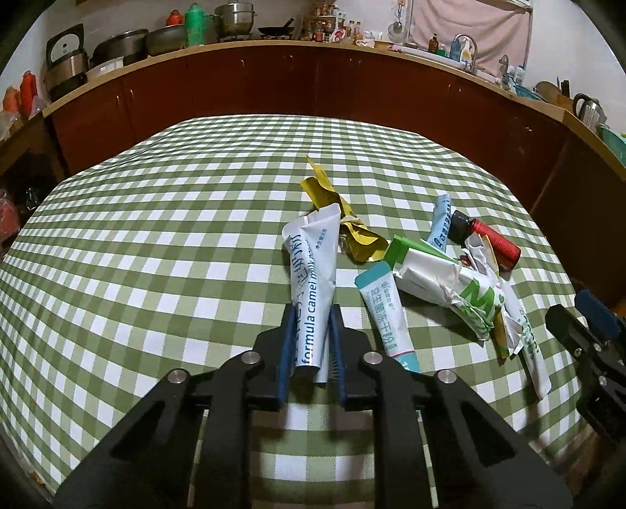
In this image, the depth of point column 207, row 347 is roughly 12cm.
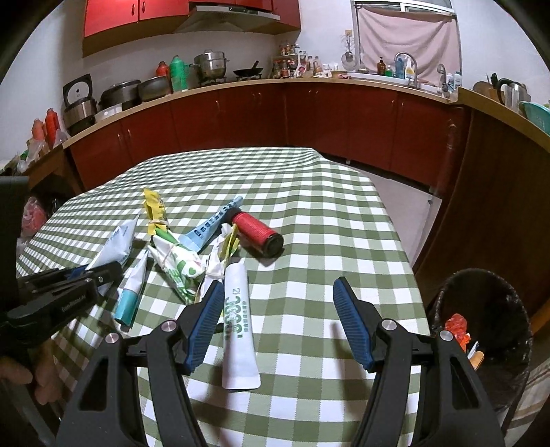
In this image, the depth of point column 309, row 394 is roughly 10cm.
